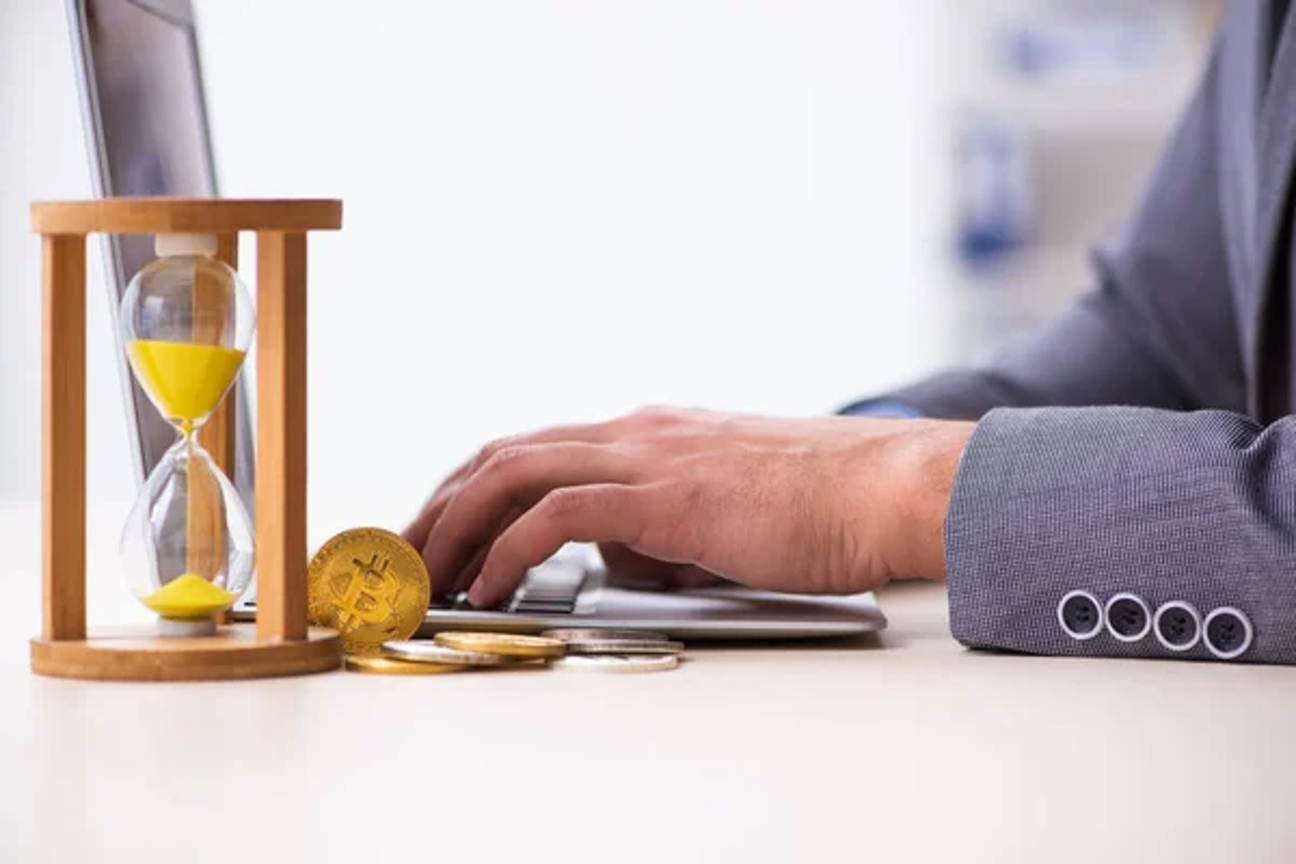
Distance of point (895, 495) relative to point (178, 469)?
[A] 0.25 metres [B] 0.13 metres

A

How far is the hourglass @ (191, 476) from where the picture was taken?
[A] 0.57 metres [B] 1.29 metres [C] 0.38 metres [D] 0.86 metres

D

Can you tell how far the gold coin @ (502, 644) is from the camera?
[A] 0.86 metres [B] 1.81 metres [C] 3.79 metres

A

